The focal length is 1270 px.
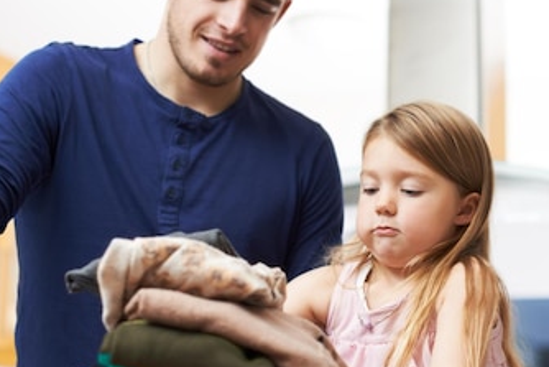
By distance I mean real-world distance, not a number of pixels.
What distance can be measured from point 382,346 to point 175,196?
0.43m

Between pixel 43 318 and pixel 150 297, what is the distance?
753mm

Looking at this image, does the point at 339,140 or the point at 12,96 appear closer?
the point at 12,96

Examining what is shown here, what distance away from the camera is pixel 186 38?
5.28ft

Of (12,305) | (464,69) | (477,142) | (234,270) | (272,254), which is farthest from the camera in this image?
(12,305)

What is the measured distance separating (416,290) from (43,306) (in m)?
0.54

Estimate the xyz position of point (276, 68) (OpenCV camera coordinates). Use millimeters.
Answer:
(11, -492, 5442)

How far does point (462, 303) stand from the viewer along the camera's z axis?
1241mm

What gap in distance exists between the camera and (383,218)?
1.38 meters

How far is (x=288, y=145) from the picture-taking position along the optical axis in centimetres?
174

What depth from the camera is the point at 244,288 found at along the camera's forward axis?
0.94m

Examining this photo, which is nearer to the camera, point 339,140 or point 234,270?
point 234,270

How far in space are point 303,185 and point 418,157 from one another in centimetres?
35

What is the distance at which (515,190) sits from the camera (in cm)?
352

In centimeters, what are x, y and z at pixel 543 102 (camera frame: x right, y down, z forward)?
(118, -35, 551)

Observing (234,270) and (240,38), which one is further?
(240,38)

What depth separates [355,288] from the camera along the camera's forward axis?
1.42 m

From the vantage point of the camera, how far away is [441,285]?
1307mm

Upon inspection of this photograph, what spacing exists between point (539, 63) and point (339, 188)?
12.3ft

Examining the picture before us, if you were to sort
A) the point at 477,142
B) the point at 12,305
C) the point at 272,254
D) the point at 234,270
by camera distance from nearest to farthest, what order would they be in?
the point at 234,270
the point at 477,142
the point at 272,254
the point at 12,305

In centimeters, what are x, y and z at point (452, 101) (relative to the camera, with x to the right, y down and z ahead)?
(46, -21, 325)

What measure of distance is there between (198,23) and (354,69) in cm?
386

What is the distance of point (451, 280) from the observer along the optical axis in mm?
1303
